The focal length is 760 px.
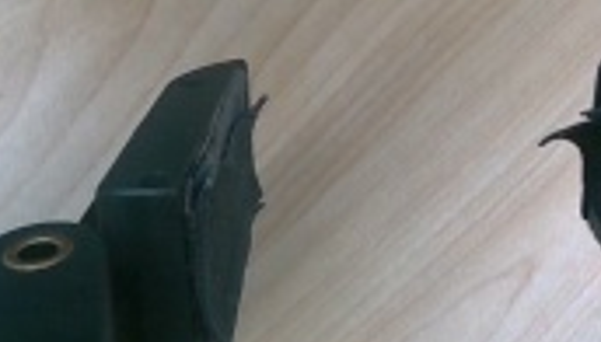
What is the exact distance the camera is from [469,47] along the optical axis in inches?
7.85

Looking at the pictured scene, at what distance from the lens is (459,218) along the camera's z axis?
0.191 m

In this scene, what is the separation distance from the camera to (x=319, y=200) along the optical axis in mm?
191

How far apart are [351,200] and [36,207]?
2.98 inches

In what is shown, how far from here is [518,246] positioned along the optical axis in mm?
190

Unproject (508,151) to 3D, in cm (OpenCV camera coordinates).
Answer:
(5.5, -0.5, 19.4)

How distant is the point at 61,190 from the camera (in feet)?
0.621

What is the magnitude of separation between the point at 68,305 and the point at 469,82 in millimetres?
147

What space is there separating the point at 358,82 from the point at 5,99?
0.288 feet

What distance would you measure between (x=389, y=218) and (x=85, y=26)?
9.1 centimetres

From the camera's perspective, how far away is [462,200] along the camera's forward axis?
0.628 feet

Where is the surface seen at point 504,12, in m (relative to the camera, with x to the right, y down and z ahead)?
(0.056, -0.043, 0.201)

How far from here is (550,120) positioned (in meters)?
0.196

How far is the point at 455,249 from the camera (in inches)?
7.45

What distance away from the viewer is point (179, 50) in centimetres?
19.7

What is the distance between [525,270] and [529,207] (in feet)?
0.053

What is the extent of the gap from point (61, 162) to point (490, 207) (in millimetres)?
107

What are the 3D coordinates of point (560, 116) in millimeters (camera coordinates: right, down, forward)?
(70, -14, 197)
